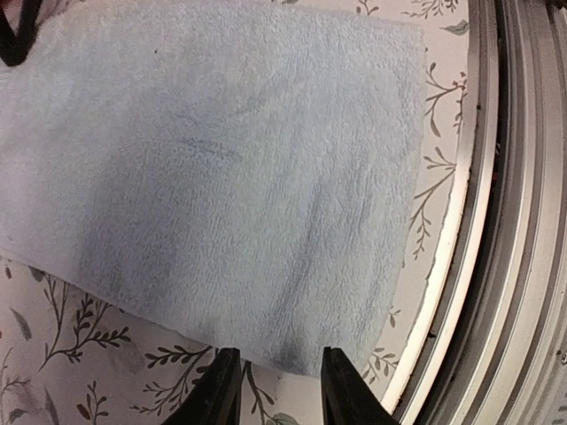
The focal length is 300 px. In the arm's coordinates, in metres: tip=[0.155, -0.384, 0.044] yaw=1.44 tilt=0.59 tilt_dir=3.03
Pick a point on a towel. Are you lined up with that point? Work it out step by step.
Towel: pixel (209, 158)
Going straight down, the gripper lands at: (282, 332)
Offset right in the picture ≈ -0.036 m
Offset up in the picture ≈ 0.082 m
Picture right, in the arm's axes = (cos(yaw), sin(yaw)) = (cos(1.44), sin(1.44)) = (0.130, 0.991)
Picture up, in the arm's axes = (-sin(yaw), cos(yaw)) = (-0.991, 0.130)
Move = offset right × picture right + offset up × picture up = -0.036 × (0.130, 0.991) + 0.082 × (-0.991, 0.130) = (-0.086, -0.025) m
Goal = tip + move = (0.155, -0.384) + (-0.086, -0.025) = (0.069, -0.409) m
Distance to move = √((-0.086)² + (-0.025)²) = 0.090 m
Lined up (within 0.02 m)? 0.090 ≥ 0.02, so no
